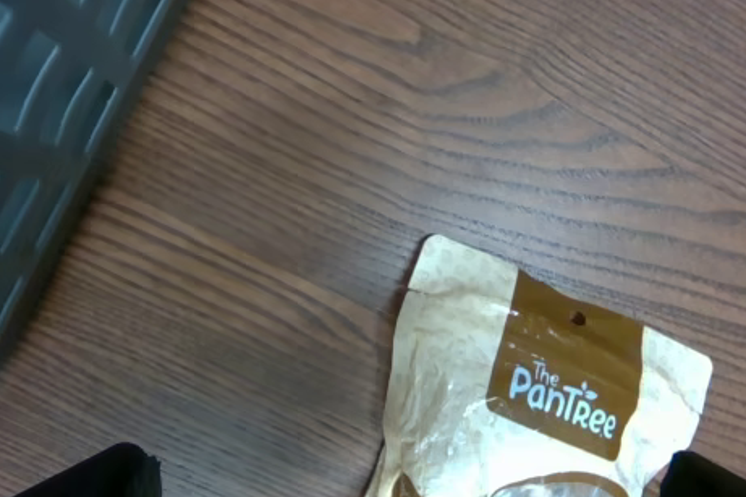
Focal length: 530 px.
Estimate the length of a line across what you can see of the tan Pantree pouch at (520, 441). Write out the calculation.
Real size: about 12.4 cm
Edges: (385, 406), (651, 476)
Size in pixels = sqrt((651 - 385)^2 + (476 - 406)^2) = 275 px
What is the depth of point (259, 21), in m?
0.222
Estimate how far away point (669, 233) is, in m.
0.247
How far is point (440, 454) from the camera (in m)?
0.208
